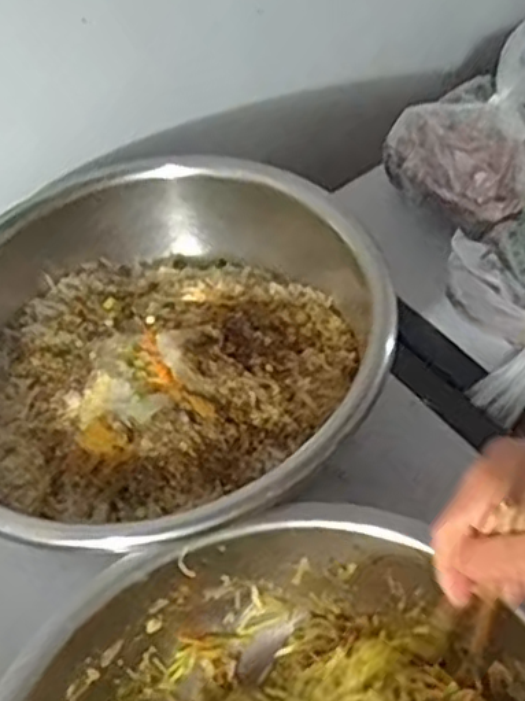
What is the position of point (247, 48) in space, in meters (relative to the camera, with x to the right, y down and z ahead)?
(-0.020, -0.484, 1.417)

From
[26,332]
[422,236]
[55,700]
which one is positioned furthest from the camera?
[422,236]

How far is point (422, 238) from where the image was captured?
0.87 m

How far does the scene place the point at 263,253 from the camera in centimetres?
82.7

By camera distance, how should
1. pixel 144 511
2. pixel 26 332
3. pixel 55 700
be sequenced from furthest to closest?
pixel 26 332
pixel 144 511
pixel 55 700

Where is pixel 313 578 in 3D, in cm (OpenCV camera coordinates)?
(3.7, 16.9, 59.9)

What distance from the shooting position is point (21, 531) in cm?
57.2

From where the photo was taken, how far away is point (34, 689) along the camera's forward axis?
52.4 cm

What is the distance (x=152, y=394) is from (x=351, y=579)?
0.21m

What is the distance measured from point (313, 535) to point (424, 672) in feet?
0.40

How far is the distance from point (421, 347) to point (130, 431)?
319 mm

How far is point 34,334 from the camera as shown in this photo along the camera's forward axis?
0.78 metres

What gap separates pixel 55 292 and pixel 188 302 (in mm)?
153

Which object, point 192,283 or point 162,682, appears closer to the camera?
point 162,682

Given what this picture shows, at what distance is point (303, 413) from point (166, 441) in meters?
0.11

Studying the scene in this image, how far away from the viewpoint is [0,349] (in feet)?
2.56

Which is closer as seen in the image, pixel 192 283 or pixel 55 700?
pixel 55 700

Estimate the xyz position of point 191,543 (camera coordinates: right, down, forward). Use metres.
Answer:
(-0.048, 0.132, 0.558)

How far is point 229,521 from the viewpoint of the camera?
55.8 centimetres

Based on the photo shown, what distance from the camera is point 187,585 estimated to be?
58.2 cm

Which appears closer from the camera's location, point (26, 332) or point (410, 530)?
point (410, 530)

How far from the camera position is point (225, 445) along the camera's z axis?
2.112 feet

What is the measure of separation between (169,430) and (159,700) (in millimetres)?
199
